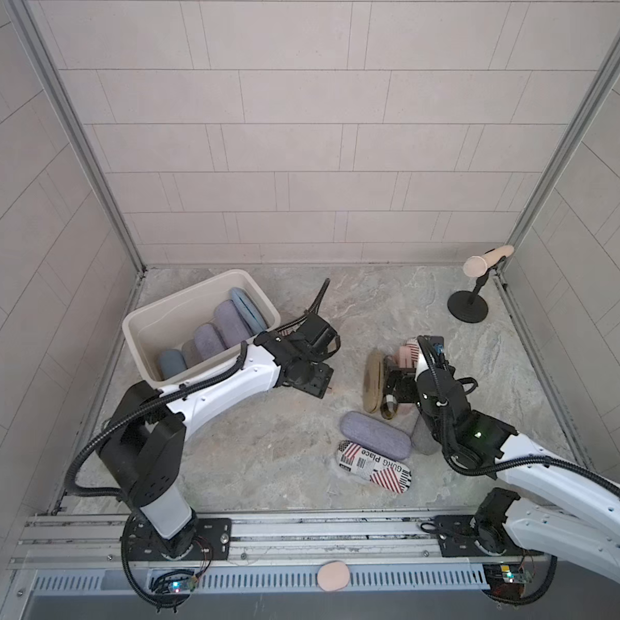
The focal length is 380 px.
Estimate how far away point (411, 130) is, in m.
0.933
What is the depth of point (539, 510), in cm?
60.5
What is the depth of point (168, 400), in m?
0.460
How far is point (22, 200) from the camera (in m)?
0.749
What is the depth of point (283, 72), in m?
0.828
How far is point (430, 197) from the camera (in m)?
1.081
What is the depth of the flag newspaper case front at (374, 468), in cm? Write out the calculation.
Opposite edges: (337, 451), (411, 484)
Actual size ≈ 16.5 cm
Size in the image = sqrt((411 - 337)^2 + (484 - 451)^2) = 81 px
Depth = focal length * actual size / size in the image = 380 * 16.5 / 81 = 77.4 cm
